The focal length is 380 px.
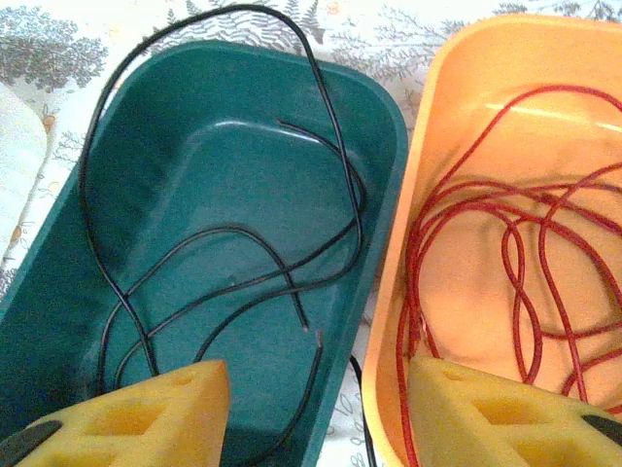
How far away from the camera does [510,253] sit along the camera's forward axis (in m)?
0.223

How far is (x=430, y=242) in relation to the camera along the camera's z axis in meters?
0.215

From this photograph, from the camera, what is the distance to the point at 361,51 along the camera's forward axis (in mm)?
284

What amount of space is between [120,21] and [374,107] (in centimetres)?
25.0

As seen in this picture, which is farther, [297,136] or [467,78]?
[297,136]

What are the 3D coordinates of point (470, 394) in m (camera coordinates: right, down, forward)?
(0.030, 0.030, 0.071)

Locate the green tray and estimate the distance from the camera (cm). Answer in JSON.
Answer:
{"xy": [78, 292], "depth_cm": 21.4}

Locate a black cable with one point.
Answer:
(224, 229)

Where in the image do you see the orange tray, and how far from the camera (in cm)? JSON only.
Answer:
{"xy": [437, 88], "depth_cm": 20.6}

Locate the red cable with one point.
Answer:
(520, 241)

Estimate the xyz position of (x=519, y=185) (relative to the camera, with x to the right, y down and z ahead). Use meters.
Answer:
(0.128, -0.030, 0.235)

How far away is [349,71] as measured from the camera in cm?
20.0

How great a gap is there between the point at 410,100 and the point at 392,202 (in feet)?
0.410

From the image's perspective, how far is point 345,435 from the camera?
0.208 meters

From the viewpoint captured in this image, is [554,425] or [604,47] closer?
[554,425]

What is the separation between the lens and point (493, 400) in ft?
0.234

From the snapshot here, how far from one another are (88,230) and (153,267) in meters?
0.046

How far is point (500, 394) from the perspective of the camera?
0.071 meters

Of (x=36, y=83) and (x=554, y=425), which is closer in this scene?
(x=554, y=425)

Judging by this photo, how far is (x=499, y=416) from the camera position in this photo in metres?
0.073

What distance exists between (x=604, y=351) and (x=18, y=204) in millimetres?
374
